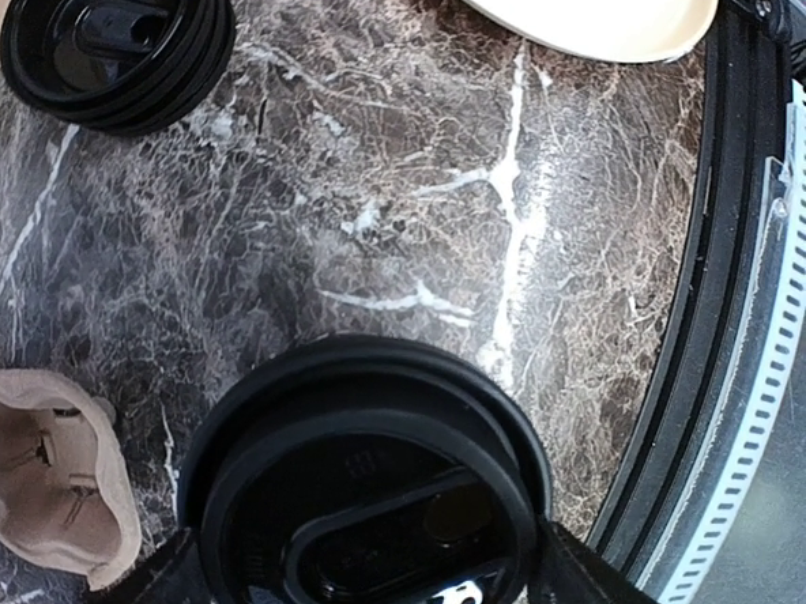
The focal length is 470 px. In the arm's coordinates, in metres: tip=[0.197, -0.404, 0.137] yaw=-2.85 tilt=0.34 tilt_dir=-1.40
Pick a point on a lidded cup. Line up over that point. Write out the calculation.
Lidded cup: at (357, 442)
Going straight down, the gripper lands at: (370, 555)
Error right in the picture: about -0.003 m
Error up in the picture: about 0.029 m
Picture right, in the arm's axes = (cos(yaw), sin(yaw)) = (cos(-2.85), sin(-2.85)) = (-0.958, -0.287)
Picture up, in the arm's axes = (-sin(yaw), cos(yaw)) = (0.287, -0.958)
Move = error right * picture right + error up * picture up = -0.003 * (-0.958, -0.287) + 0.029 * (0.287, -0.958) = (0.011, -0.027) m
Goal = tip + move = (0.197, -0.404) + (0.011, -0.027) = (0.208, -0.431) m
Distance to move = sqrt(0.011^2 + (-0.027)^2) = 0.029 m
Lined up already (within 0.02 m)? 0.029 >= 0.02, so no
